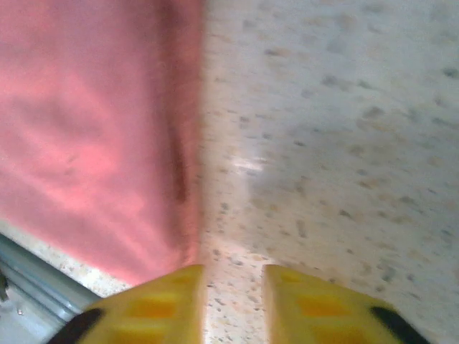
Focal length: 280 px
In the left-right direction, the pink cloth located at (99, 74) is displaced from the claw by 5.2 cm left.
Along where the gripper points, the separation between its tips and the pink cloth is 4.4 cm.
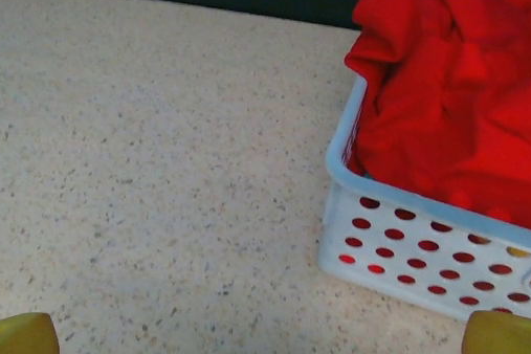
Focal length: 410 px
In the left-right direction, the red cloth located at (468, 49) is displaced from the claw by 10.3 cm right.
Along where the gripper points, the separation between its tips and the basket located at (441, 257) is 7.5 cm.
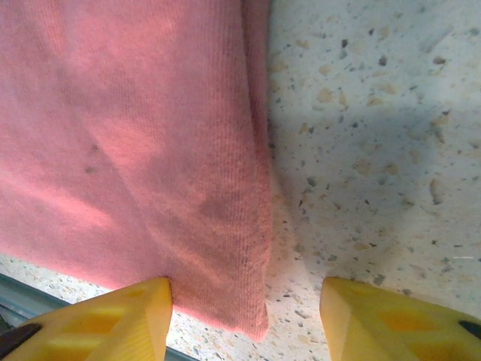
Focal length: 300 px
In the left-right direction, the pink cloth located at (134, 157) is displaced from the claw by 3.1 cm left.
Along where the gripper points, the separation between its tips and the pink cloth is 0.7 cm.
